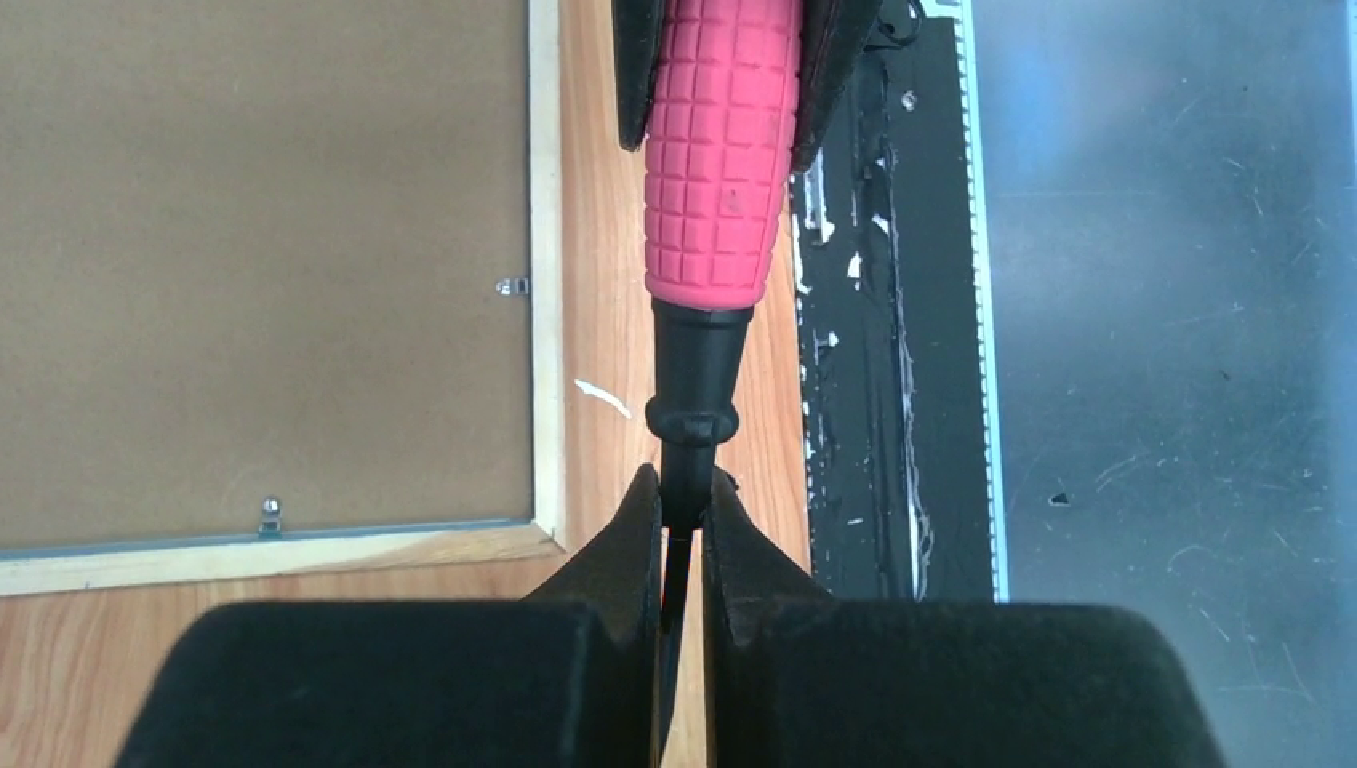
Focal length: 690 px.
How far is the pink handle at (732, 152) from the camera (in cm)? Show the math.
Actual size: about 2.0 cm
Edge pixels: (648, 145), (789, 158)
Size in pixels = sqrt((789 - 648)^2 + (158 - 145)^2) = 142 px
Distance = focal length * actual size / size in pixels = 690 * 2.0 / 142 = 9.7 cm
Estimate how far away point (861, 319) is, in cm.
39.8
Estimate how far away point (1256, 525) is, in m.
0.477
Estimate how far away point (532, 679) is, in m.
0.034
